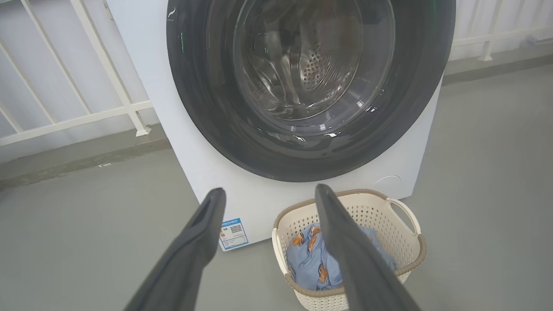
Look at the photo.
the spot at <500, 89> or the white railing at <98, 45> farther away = spot at <500, 89>
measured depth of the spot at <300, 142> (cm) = 45.3
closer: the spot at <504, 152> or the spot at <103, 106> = spot at <504, 152>
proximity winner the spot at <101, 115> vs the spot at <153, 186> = spot at <153, 186>
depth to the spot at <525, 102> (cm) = 108.9
